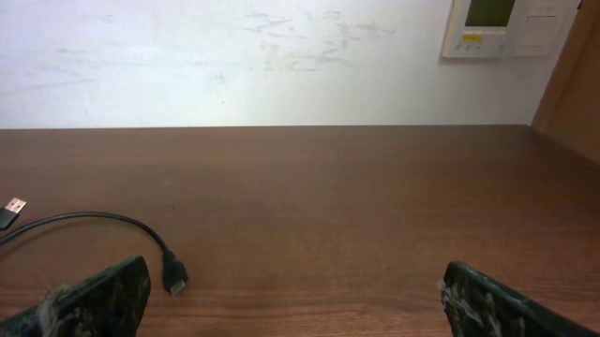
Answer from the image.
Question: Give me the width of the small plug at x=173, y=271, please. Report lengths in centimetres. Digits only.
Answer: 2.3

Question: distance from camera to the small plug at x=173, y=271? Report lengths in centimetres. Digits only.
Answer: 29.0

